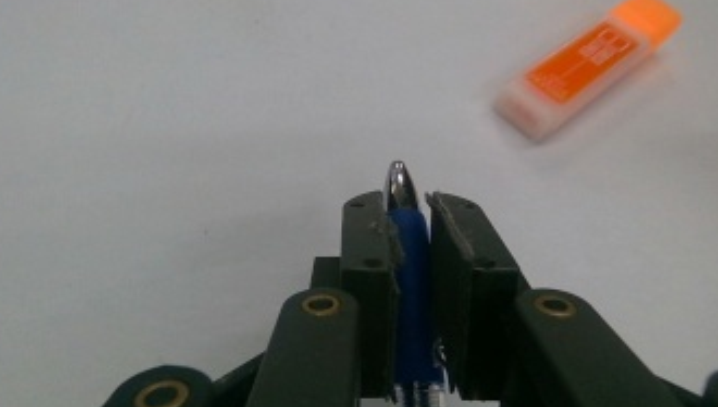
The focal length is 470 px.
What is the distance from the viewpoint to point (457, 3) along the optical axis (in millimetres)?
234

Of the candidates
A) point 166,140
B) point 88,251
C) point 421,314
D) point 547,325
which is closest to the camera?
point 547,325

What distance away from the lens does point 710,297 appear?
155 mm

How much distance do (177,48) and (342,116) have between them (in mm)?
68

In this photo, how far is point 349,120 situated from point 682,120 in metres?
0.152

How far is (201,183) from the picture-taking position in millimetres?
145

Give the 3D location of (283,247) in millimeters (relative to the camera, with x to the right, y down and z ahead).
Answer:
(-22, 13, 137)

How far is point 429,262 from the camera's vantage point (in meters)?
0.100

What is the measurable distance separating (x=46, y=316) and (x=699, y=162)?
0.237 metres

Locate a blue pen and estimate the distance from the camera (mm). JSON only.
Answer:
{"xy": [414, 292], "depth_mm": 94}

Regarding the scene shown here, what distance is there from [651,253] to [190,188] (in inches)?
6.10

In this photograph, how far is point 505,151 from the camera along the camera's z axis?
0.584 ft

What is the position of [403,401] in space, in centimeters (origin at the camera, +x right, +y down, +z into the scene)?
(0.8, 3.5, 8.2)

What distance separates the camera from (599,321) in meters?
0.069

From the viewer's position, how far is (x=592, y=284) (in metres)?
0.149

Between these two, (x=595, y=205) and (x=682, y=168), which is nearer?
(x=595, y=205)

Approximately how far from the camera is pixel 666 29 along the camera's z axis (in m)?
0.220
